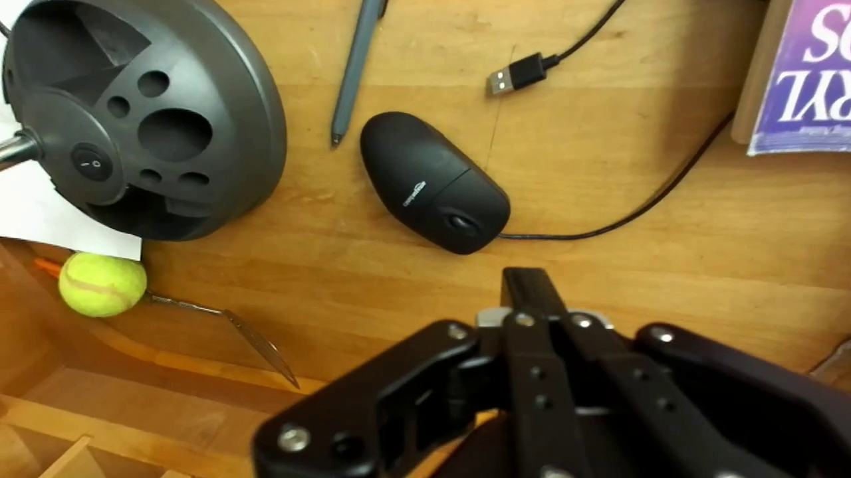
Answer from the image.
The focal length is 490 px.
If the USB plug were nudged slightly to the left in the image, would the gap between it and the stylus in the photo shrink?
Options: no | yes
yes
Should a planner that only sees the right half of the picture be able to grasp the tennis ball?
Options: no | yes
no
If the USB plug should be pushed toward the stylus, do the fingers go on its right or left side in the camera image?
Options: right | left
right
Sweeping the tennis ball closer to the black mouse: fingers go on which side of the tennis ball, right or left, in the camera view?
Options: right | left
left
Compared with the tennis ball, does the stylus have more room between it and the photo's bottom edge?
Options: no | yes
yes
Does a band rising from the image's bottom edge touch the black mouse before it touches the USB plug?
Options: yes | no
yes
